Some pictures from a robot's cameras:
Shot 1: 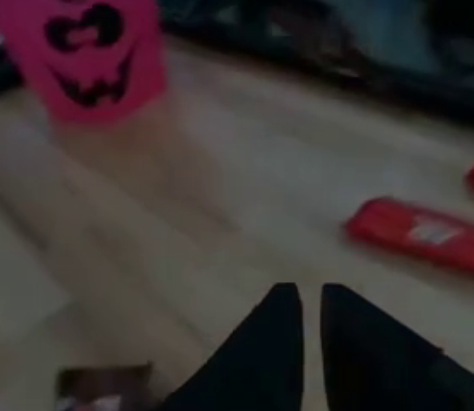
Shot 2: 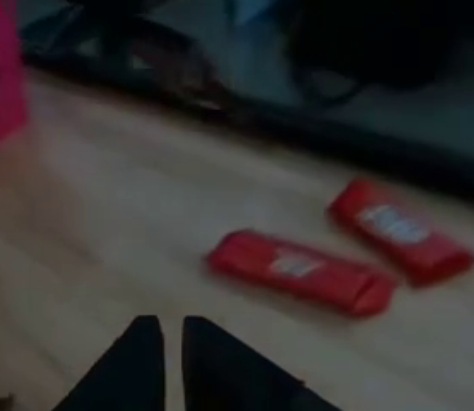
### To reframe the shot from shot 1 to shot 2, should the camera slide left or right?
Right

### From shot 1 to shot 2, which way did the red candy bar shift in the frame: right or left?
Left

